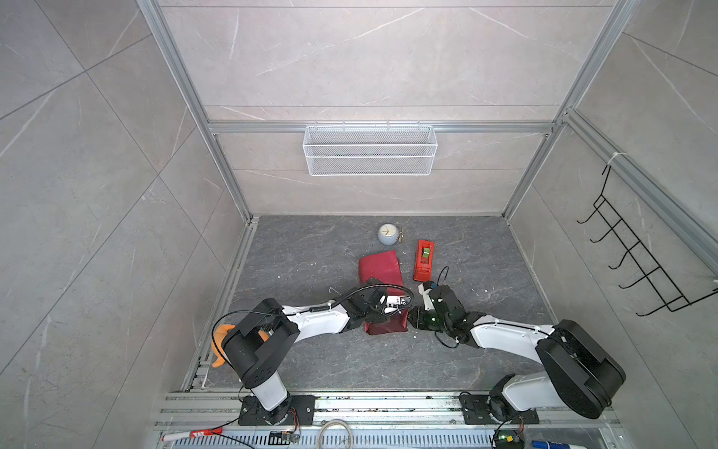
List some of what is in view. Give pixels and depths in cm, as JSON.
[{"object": "coiled grey cable", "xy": [324, 422], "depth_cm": 73.1}, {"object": "white wire mesh basket", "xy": [323, 155], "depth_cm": 95.2}, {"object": "small round white clock", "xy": [388, 234], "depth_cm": 111.0}, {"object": "aluminium front rail", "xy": [372, 420], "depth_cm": 74.2}, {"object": "black wire hook rack", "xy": [654, 273], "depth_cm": 64.3}]
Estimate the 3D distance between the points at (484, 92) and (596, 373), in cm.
80.0
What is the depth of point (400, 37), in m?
0.741
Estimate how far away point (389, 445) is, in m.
0.707
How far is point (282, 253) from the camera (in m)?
1.098
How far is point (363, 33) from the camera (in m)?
0.736
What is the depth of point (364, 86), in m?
0.845
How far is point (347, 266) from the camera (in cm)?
105.8
